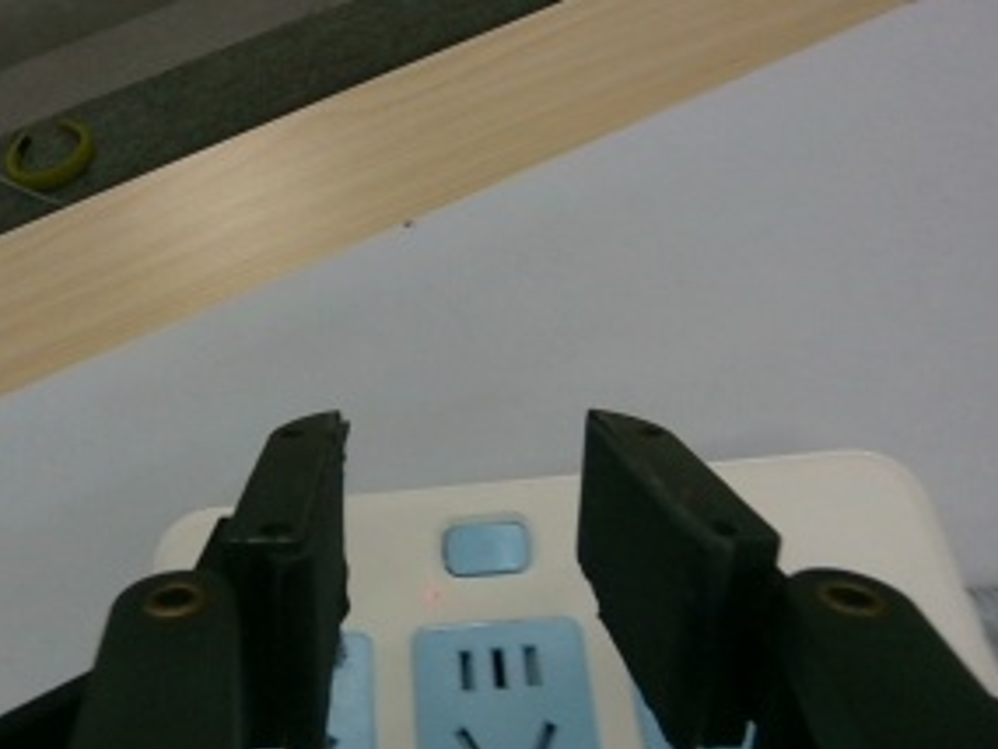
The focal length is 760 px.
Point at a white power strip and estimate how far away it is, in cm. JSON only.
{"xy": [838, 498], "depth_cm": 15.8}
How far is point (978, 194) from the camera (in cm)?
22.8
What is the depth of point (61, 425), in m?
0.227
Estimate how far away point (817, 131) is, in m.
0.247
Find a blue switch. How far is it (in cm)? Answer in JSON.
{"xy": [488, 547], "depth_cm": 16.2}
